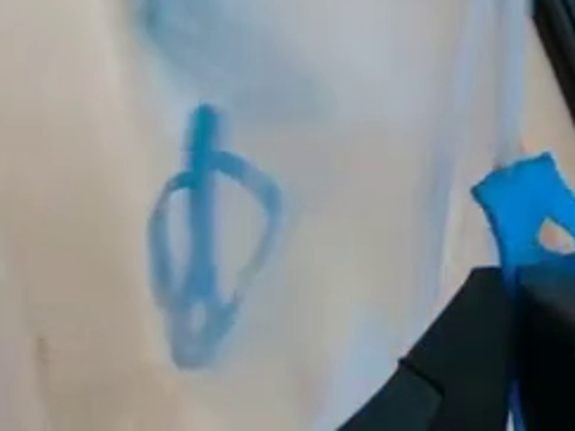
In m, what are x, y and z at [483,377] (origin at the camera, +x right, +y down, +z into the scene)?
(0.018, 0.015, 0.068)

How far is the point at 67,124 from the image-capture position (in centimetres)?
29.3

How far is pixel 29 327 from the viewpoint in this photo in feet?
0.866

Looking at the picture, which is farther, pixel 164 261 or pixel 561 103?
pixel 561 103

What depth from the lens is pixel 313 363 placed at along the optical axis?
0.304 m

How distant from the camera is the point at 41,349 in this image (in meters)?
0.264

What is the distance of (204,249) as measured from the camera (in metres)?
0.300

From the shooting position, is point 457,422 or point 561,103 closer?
point 457,422

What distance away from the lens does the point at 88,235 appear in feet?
0.927

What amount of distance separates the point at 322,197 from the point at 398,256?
0.043 m

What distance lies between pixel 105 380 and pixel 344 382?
0.296 ft

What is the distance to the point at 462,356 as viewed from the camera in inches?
2.90

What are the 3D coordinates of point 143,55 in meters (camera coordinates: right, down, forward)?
(-0.056, -0.064, 0.318)

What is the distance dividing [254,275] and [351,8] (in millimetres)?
155

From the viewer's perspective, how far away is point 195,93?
0.323m

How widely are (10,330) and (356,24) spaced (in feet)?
0.699

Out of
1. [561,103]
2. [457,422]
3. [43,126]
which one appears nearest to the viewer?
[457,422]

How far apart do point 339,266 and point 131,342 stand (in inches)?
3.59

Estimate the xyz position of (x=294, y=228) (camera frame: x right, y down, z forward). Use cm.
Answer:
(0.4, 0.5, 32.2)

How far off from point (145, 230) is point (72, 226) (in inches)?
0.99

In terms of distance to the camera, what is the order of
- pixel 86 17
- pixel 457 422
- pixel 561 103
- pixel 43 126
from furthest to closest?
pixel 561 103
pixel 86 17
pixel 43 126
pixel 457 422

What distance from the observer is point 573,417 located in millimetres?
75
